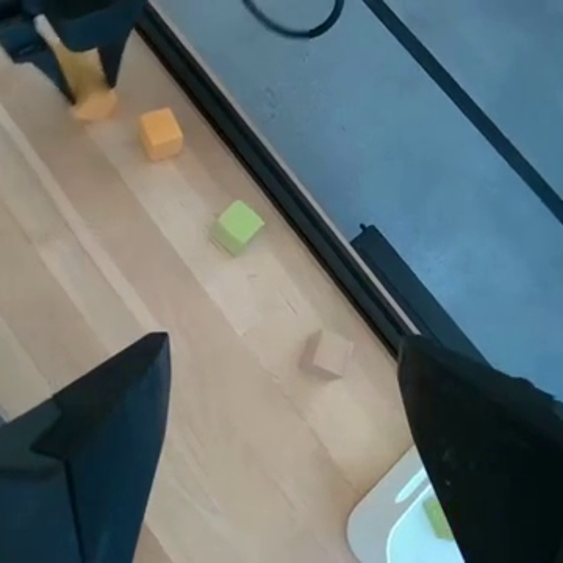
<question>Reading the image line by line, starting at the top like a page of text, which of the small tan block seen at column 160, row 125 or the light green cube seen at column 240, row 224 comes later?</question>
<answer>the light green cube</answer>
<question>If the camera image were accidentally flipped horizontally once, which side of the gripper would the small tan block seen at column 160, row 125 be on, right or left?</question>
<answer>right</answer>
